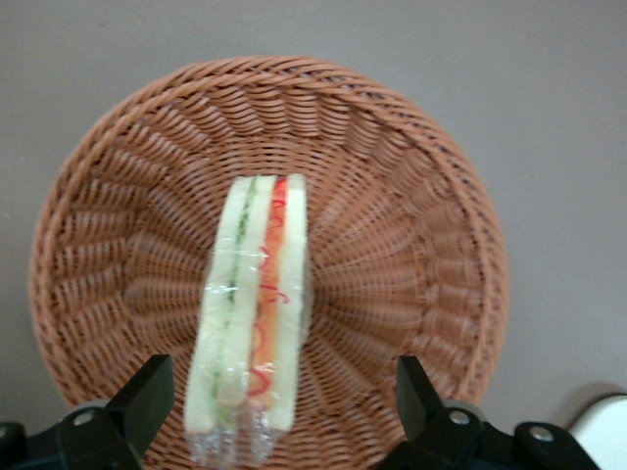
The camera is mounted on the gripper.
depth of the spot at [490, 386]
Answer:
30.0 cm
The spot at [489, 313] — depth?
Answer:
23.2 cm
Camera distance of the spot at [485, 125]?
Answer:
27.2 cm
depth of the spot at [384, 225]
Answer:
26.8 cm
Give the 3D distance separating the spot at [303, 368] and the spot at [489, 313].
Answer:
13.7 cm
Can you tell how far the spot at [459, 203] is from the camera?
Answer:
22.5 cm
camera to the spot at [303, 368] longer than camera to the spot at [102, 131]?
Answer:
yes
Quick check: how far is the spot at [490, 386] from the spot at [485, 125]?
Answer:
20.1 cm
